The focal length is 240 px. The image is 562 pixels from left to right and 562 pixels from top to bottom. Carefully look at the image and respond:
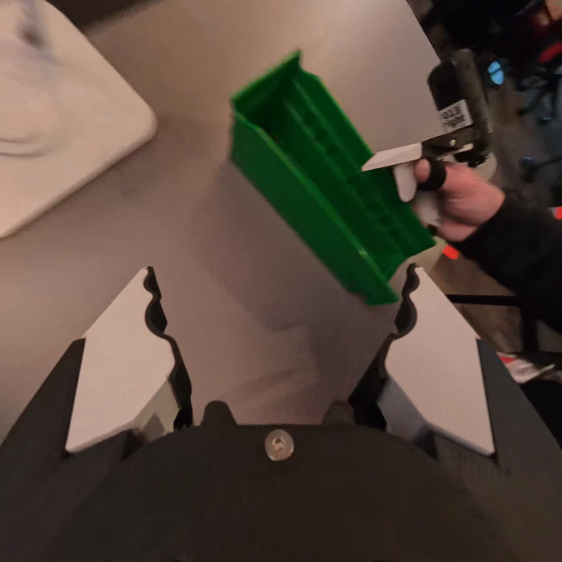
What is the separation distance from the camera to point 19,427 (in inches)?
2.20

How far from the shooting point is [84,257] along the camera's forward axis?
0.830 ft

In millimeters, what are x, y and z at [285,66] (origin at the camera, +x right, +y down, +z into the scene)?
(5, -221, 242)

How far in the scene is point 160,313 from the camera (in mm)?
100

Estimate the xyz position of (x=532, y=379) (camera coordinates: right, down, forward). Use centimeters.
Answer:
(31.0, 12.1, 29.1)

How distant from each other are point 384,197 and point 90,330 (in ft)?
1.076

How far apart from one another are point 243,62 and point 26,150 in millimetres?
282

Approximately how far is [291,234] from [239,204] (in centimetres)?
8.4

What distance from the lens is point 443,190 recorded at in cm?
27.5

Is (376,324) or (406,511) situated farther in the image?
(376,324)

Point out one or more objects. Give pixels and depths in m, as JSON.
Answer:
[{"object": "white rounded-corner slab", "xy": [57, 121], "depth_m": 0.243}]

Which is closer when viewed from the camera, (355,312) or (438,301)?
(438,301)

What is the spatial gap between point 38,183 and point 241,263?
0.220 meters

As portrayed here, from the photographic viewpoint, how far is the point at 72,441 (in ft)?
0.175

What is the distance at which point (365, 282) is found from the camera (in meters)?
0.324

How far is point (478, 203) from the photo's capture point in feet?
0.885

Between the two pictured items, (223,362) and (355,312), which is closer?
(223,362)

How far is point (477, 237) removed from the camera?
0.296 m
